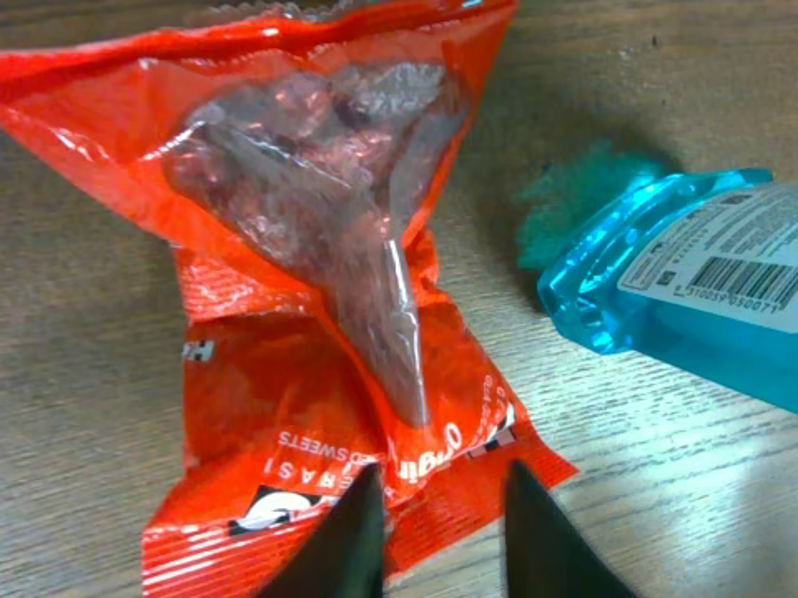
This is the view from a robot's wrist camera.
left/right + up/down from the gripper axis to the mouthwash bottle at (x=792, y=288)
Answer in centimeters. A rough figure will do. Right by 6 cm, up by 3 cm.
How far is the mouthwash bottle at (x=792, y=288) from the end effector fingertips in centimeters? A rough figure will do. Roughly 7 cm.
